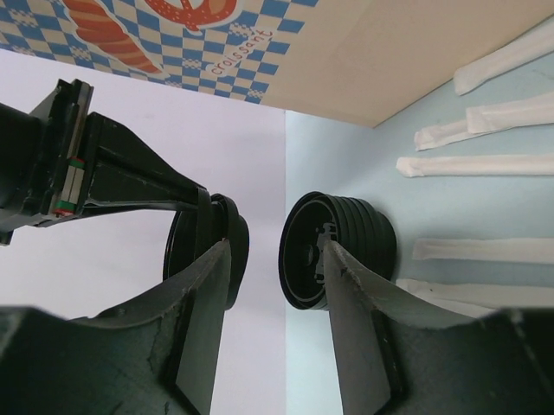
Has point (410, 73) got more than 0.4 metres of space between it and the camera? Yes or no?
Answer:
no
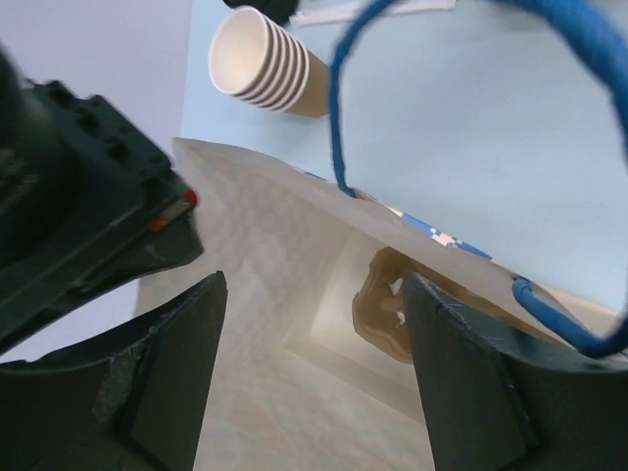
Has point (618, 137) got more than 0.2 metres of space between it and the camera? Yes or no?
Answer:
yes
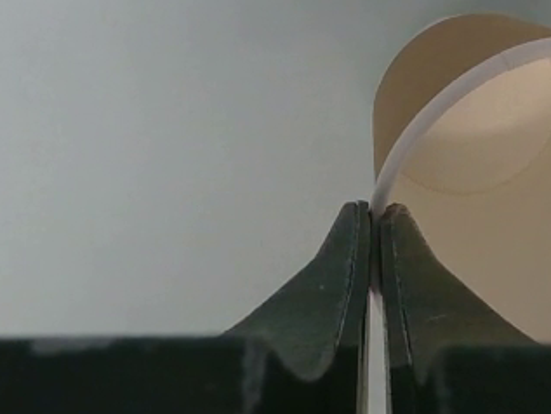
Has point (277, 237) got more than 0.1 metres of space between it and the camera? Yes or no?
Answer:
yes
